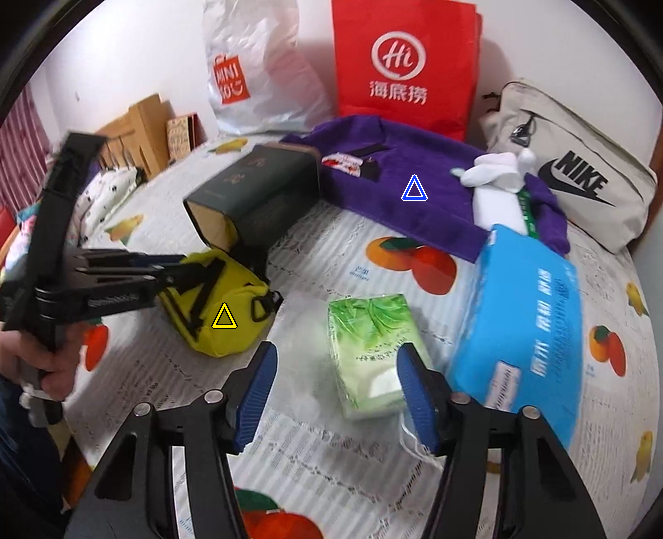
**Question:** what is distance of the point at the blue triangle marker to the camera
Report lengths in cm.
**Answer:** 28.1

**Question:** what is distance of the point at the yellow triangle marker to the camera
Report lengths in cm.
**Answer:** 15.6

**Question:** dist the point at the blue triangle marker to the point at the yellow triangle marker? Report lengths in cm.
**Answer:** 24.9

